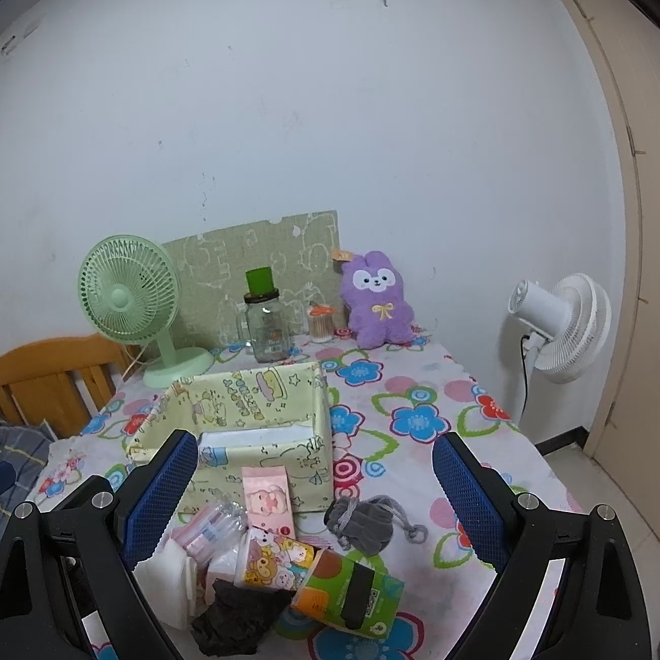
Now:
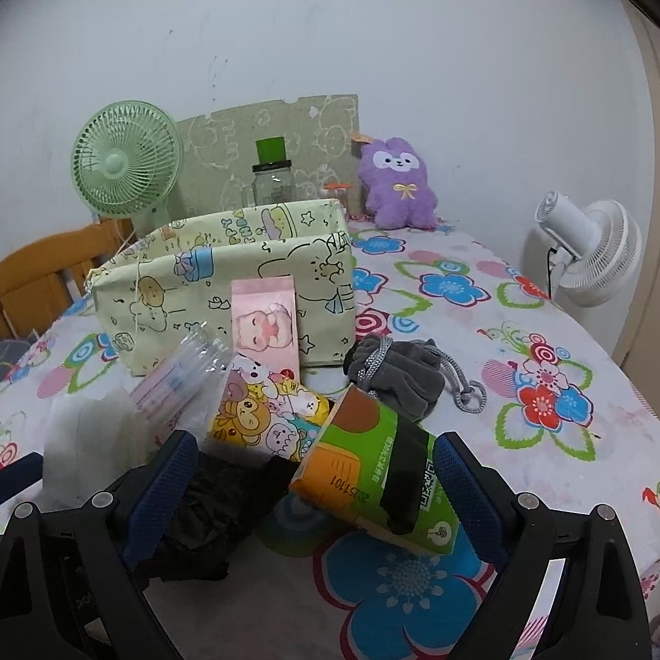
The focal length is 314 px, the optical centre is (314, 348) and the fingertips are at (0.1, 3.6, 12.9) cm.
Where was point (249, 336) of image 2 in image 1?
[258, 506]
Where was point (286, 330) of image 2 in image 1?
[282, 502]
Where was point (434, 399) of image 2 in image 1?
[387, 540]
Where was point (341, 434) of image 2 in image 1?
[318, 580]
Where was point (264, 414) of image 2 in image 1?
[273, 566]
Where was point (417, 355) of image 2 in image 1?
[374, 513]
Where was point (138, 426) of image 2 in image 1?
[190, 568]
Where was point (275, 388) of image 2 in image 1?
[278, 546]
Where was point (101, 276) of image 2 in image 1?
[139, 454]
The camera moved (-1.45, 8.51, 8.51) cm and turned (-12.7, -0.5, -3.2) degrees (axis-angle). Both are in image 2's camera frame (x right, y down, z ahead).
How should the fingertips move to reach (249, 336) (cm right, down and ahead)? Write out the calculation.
Match in image 1: (258, 506)
Lens distortion: too large to triangulate
Depth ≈ 18.6 cm
Right of the camera = (x - centre x) × depth / focal length = (249 - 314) × 18.6 / 314 = -3.9 cm
Down from the camera = (y - centre y) × depth / focal length = (336 - 348) × 18.6 / 314 = -0.7 cm
Offset = (right, down, depth) - fingertips = (-3.9, -0.7, 18.6) - (0.1, 3.6, 12.9) = (-4.0, -4.3, 5.7) cm
Would closing now pinch that exact spot? no
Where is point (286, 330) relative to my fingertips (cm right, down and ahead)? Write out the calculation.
Match in image 1: (282, 502)
Lens distortion: too large to triangulate
Depth ≈ 18.6 cm
Right of the camera = (x - centre x) × depth / focal length = (286 - 314) × 18.6 / 314 = -1.7 cm
Down from the camera = (y - centre y) × depth / focal length = (330 - 348) × 18.6 / 314 = -1.1 cm
Offset = (right, down, depth) - fingertips = (-1.7, -1.1, 18.6) - (0.1, 3.6, 12.9) = (-1.8, -4.7, 5.7) cm
Would closing now pinch that exact spot? no
